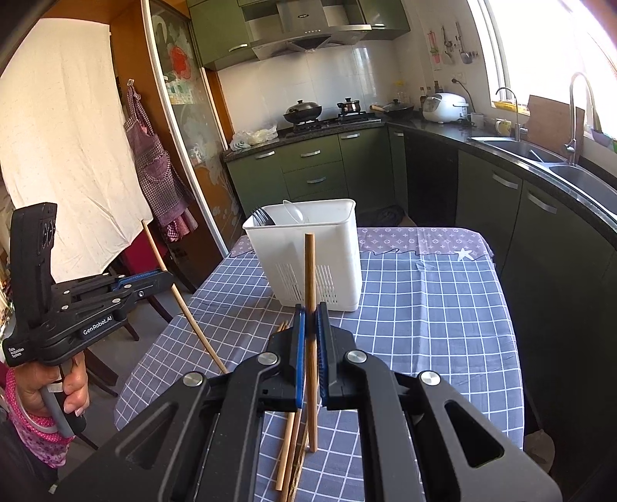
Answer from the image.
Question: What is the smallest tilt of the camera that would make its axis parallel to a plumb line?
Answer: 56 degrees

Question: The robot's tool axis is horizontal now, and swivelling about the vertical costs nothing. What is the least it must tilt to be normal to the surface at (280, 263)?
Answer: 3 degrees

